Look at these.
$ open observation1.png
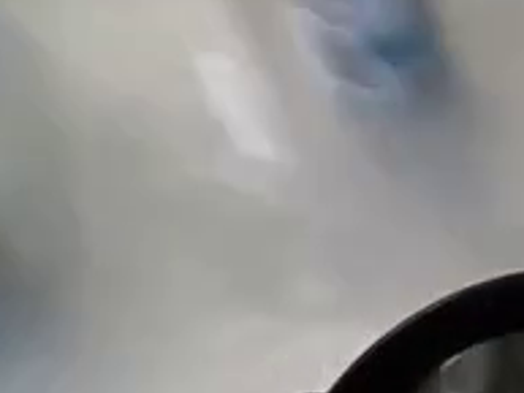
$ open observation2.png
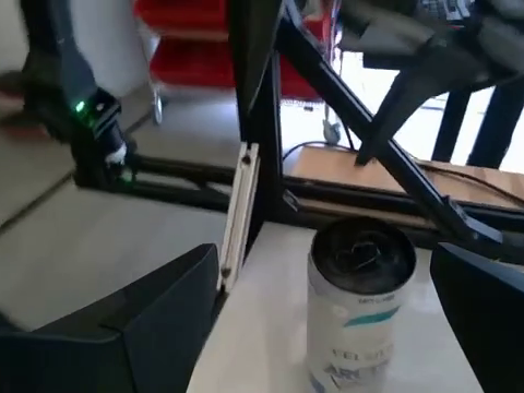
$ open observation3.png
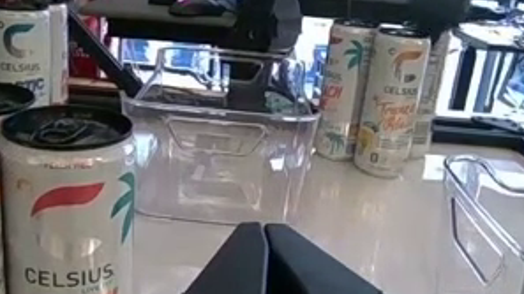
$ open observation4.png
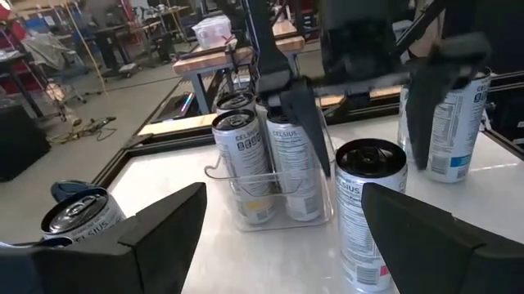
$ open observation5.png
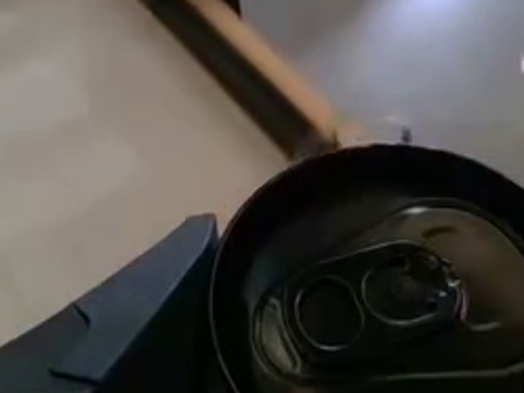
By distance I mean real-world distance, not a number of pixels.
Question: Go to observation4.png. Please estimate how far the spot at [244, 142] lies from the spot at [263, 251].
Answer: 14.8 centimeters

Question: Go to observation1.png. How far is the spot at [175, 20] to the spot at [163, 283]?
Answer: 16.0 centimeters

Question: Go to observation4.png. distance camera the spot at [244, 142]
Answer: 31.6 centimeters

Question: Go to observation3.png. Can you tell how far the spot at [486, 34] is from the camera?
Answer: 331.4 centimeters

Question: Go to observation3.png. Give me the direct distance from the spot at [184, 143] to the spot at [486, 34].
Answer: 319.5 centimeters

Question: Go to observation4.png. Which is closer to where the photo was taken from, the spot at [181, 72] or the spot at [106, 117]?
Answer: The spot at [181, 72]

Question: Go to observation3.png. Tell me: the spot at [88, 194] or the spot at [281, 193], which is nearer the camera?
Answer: The spot at [88, 194]

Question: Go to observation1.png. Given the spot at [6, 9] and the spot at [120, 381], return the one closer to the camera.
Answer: The spot at [120, 381]

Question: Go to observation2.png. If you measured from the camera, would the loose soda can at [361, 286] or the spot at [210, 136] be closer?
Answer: The loose soda can at [361, 286]

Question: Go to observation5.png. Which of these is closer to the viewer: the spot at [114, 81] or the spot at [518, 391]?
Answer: The spot at [518, 391]

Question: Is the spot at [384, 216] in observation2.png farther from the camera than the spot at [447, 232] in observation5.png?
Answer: Yes

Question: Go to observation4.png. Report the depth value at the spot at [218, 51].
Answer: 172.0 centimeters

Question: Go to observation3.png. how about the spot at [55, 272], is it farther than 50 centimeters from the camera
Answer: No

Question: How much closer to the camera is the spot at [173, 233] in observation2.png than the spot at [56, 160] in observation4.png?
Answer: 141.6 centimeters

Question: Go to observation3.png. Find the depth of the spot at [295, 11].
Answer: 71.4 centimeters

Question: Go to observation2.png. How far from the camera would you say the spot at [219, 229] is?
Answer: 43.3 centimeters

